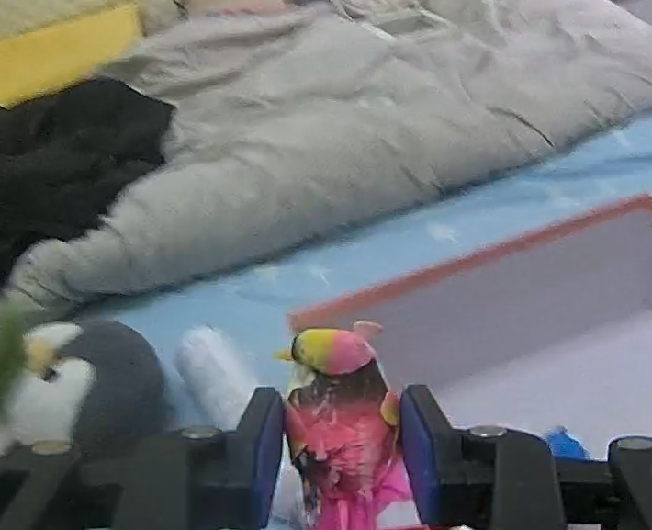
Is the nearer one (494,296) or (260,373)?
(494,296)

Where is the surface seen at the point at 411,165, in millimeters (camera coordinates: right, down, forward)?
(96, -111, 756)

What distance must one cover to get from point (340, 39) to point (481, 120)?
0.38 m

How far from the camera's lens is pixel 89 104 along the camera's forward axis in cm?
102.9

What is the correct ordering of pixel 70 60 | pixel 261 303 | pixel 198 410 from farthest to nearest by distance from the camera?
pixel 70 60 > pixel 261 303 > pixel 198 410

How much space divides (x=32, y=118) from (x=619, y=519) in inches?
45.77

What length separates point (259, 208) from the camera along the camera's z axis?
745mm

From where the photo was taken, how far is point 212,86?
1105 millimetres

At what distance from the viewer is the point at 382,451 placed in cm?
13.6

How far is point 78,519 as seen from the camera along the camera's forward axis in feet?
0.27

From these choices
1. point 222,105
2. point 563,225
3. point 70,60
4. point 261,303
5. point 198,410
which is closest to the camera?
point 563,225

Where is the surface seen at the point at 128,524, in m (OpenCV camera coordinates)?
(-0.022, 0.030, 0.071)

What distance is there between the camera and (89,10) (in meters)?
1.81

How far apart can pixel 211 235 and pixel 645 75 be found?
2.109ft

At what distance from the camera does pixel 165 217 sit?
750mm

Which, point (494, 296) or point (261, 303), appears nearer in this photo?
point (494, 296)

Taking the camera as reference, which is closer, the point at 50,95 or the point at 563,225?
the point at 563,225

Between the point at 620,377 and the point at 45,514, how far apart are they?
0.51 metres

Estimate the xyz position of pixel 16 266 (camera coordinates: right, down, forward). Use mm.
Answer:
(-360, 4, 738)

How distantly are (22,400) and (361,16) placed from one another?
0.99m

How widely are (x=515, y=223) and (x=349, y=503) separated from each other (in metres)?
0.62

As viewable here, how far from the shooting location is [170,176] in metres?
0.80

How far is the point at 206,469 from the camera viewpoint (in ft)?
0.32
